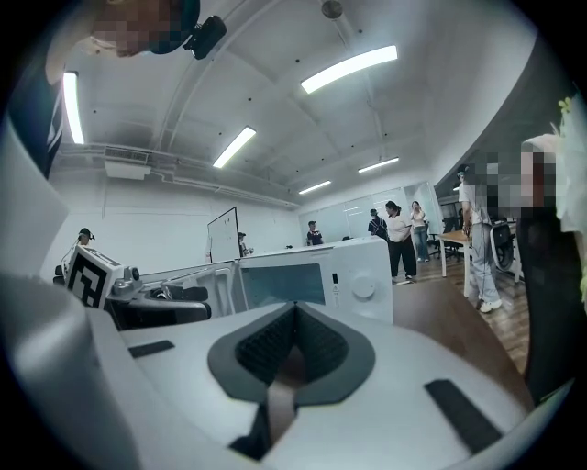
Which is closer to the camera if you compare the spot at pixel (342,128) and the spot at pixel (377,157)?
spot at pixel (342,128)
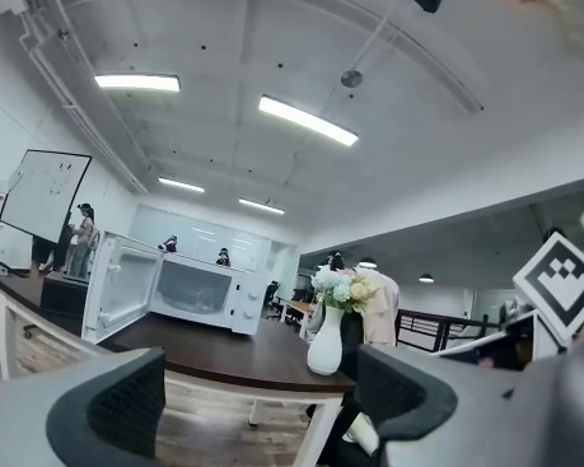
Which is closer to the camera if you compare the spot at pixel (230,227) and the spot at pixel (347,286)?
spot at pixel (347,286)
